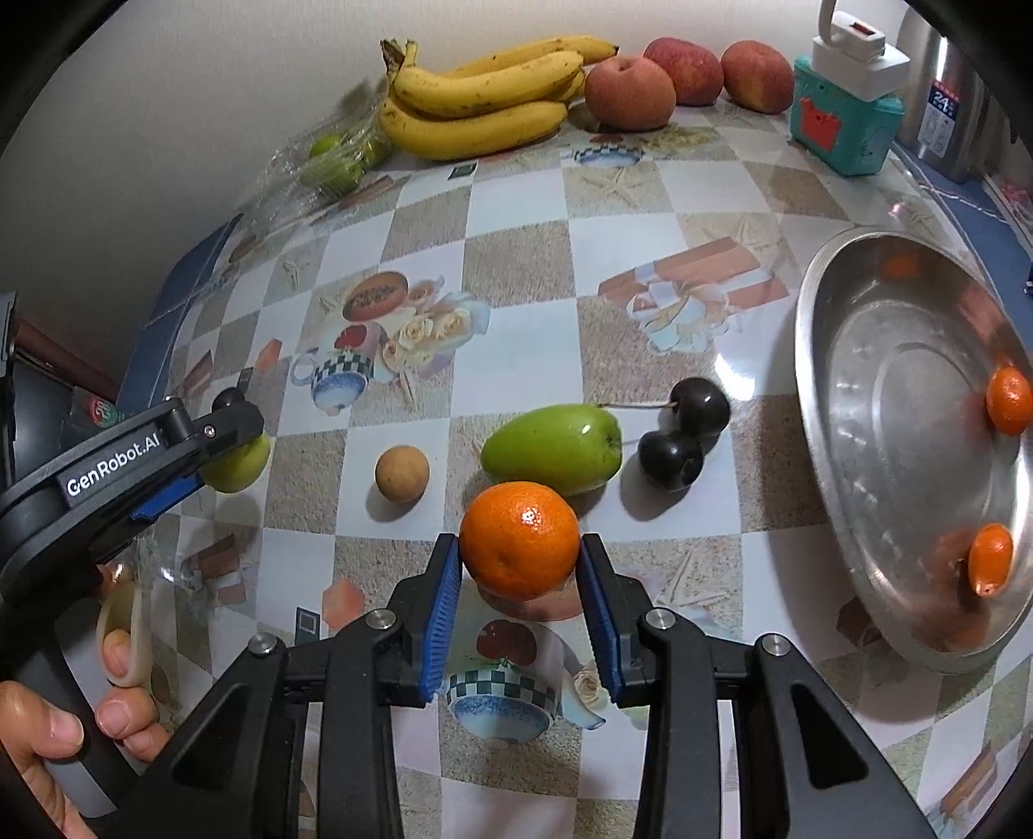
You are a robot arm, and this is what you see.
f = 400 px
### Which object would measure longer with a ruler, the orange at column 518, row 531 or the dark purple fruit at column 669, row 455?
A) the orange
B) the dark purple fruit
A) the orange

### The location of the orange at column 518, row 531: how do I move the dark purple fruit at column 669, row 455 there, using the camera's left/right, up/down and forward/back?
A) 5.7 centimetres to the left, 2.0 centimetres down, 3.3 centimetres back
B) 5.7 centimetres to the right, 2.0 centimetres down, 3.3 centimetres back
A) 5.7 centimetres to the left, 2.0 centimetres down, 3.3 centimetres back

